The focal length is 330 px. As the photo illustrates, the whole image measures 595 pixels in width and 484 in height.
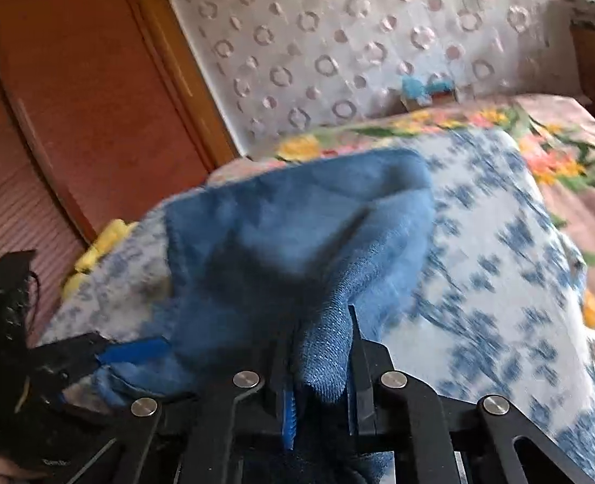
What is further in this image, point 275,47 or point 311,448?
point 275,47

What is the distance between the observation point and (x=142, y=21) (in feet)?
3.697

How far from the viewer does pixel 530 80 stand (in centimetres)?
136.0

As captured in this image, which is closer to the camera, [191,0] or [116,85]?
[116,85]

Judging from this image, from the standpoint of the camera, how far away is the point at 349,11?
1448 mm

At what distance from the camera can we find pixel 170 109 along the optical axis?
130.5 cm

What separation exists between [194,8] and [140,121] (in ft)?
3.524

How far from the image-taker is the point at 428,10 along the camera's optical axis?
4.323 ft

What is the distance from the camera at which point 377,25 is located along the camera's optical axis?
1464 mm

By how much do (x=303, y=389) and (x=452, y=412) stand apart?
40 mm

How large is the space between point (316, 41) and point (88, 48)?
1206 mm

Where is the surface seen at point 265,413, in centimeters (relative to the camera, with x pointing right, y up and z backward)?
(-0.8, -4.1, -7.2)

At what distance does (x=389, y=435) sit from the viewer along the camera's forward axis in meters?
0.065

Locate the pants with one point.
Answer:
[299, 254]

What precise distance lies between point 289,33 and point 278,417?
1.975 meters

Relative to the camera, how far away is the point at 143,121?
3.820ft

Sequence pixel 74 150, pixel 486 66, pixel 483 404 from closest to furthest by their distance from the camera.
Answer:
pixel 483 404
pixel 74 150
pixel 486 66

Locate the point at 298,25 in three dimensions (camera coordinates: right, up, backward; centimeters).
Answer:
(-1.4, 120.5, -158.0)
